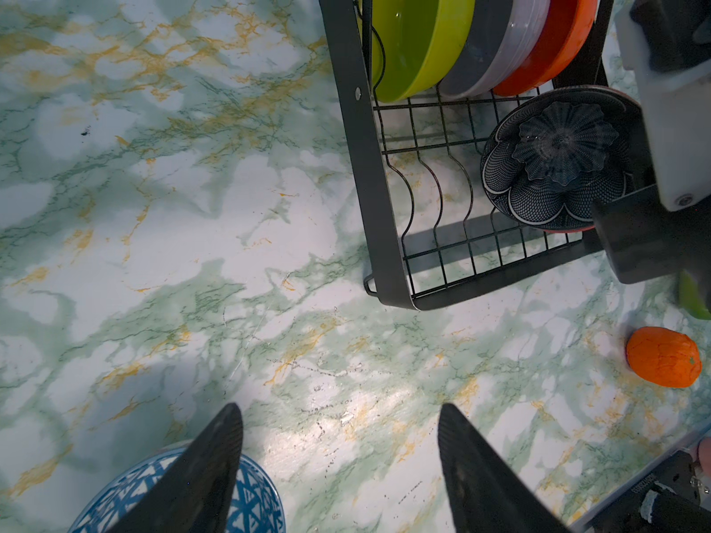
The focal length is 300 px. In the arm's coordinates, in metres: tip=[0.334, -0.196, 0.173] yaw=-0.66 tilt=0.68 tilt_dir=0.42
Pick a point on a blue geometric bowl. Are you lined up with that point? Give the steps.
Blue geometric bowl: at (256, 513)
Spot straight below the gripper: (263, 340)
Error right in the image ≈ -0.010 m
Error up in the image ≈ -0.090 m
Image right, in the arm's axes = (cos(yaw), sin(yaw)) = (cos(-0.66), sin(-0.66)) = (0.790, -0.613)
Image up, in the arm's axes = (-sin(yaw), cos(yaw)) = (0.613, 0.790)
Move = error right * image right + error up * image up = -0.010 * (0.790, -0.613) + (-0.090) * (0.613, 0.790) = (-0.063, -0.065) m
Goal = tip + move = (0.334, -0.196) + (-0.063, -0.065) = (0.271, -0.261) m
Length of the move = sqrt((-0.063)^2 + (-0.065)^2) = 0.091 m
Lined up (within 0.02 m)? 0.091 >= 0.02, so no
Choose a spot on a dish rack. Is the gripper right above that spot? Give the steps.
Dish rack: at (449, 250)
Spot straight below the gripper: (263, 340)
Error right in the image ≈ 0.186 m
Error up in the image ≈ 0.076 m
Image right, in the arm's axes = (cos(yaw), sin(yaw)) = (cos(-0.66), sin(-0.66)) = (0.790, -0.613)
Image up, in the arm's axes = (-sin(yaw), cos(yaw)) = (0.613, 0.790)
Move = error right * image right + error up * image up = 0.186 * (0.790, -0.613) + 0.076 * (0.613, 0.790) = (0.194, -0.054) m
Goal = tip + move = (0.334, -0.196) + (0.194, -0.054) = (0.528, -0.250) m
Length of the move = sqrt(0.194^2 + (-0.054)^2) = 0.201 m
Lined up (within 0.02 m)? 0.201 >= 0.02, so no
